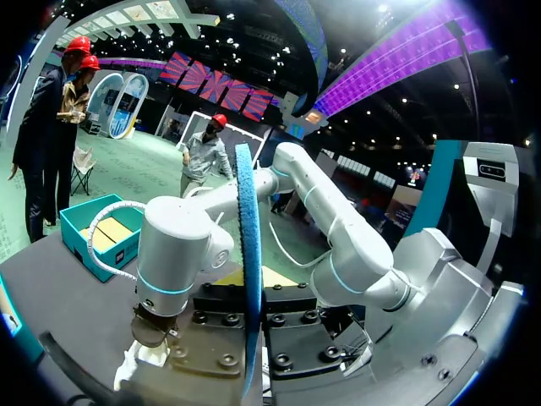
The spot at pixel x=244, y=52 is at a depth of 14.2 ft.
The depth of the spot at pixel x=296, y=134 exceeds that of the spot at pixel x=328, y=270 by 19.4 ft.
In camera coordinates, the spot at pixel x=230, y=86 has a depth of 19.1 ft.
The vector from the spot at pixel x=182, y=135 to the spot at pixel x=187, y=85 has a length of 6.9 ft.
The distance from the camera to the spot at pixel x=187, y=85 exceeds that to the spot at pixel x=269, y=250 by 7.5 ft.
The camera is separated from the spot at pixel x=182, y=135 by 20.7 ft.
